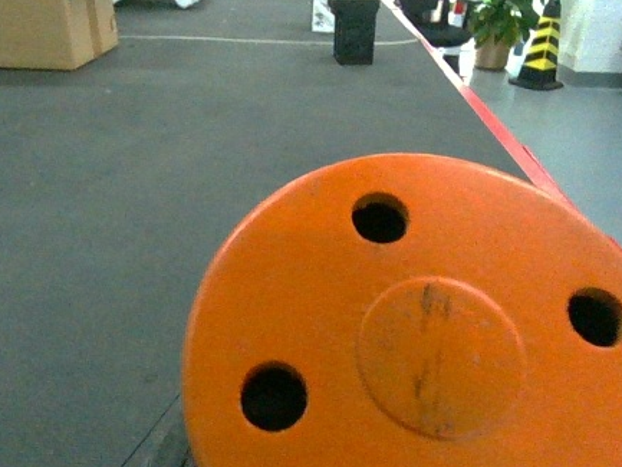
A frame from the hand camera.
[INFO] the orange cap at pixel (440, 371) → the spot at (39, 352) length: 16.5 in
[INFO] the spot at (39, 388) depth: 15.5 in
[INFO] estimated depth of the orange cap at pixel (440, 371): 2.9 in
